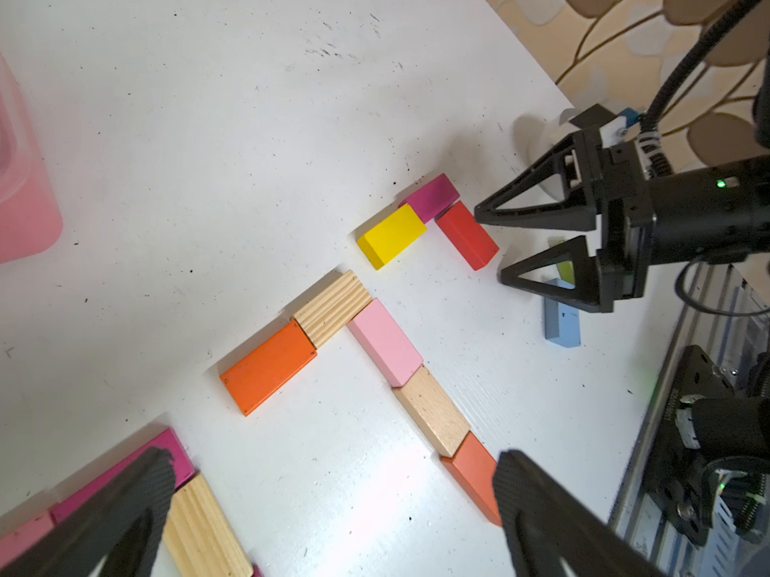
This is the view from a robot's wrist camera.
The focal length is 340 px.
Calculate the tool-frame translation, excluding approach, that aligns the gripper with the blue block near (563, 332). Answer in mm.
Right 218 millimeters and down 102 millimeters
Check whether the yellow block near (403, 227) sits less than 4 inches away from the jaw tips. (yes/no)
No
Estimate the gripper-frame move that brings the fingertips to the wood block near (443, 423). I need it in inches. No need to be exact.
Right 3 inches, down 5 inches and forward 4 inches
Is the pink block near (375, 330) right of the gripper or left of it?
Right
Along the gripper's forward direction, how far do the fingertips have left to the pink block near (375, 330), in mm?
About 148 millimeters
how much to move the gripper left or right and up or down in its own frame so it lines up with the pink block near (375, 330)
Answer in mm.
Right 30 millimeters and down 61 millimeters
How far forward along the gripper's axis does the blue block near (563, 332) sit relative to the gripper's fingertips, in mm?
About 202 millimeters
